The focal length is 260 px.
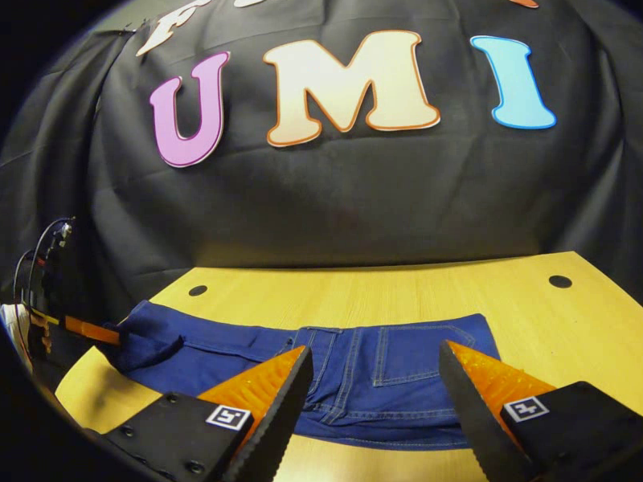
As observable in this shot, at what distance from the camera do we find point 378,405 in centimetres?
21.9

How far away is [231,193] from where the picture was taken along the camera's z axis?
625mm

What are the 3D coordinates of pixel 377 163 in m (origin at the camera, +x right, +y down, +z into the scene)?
(0.115, -0.190, 0.520)

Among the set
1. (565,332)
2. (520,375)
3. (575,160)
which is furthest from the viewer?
(575,160)

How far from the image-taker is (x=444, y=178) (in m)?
0.50

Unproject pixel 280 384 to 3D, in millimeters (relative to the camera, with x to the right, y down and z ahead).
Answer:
(-23, 77, 104)

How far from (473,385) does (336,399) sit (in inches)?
8.36

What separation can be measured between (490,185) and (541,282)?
0.28m

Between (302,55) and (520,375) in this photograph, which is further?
(302,55)

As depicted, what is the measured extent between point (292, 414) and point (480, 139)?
60.5 centimetres

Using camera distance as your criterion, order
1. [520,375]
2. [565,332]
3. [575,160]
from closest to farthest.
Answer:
[520,375] → [565,332] → [575,160]

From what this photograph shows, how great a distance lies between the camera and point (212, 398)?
8.7 centimetres

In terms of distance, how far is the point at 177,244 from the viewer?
75.2cm

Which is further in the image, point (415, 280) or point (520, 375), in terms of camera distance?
point (415, 280)

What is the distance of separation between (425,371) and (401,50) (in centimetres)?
68.8

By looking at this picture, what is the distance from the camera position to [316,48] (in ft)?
1.46

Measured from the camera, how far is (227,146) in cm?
57.4

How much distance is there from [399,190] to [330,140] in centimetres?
19.7

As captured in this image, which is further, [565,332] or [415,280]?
[415,280]

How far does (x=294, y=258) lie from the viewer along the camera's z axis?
0.67 metres

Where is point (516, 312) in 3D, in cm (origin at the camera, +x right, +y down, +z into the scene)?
(34.6, 15.4, 35.0)

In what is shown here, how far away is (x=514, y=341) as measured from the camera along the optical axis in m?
0.29

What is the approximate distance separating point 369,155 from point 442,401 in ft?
1.68
